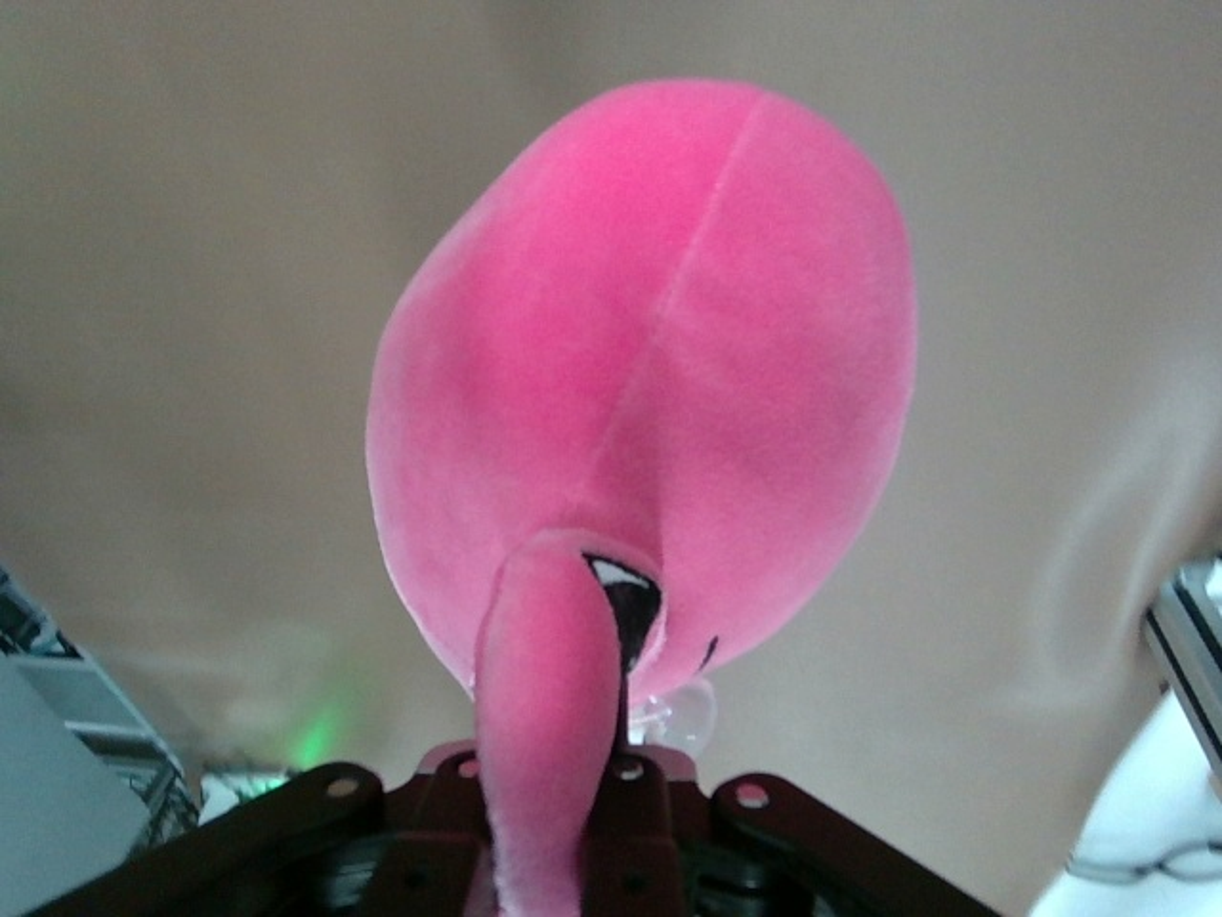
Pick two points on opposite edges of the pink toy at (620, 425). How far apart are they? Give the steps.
Real span ≈ 15.3 cm
Edges: (445, 662), (837, 134)
Span in pixels = √((837 - 445)² + (662 - 134)²) = 658 px
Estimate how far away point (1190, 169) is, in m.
0.379
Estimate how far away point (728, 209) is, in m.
0.163
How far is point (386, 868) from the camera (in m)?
0.088
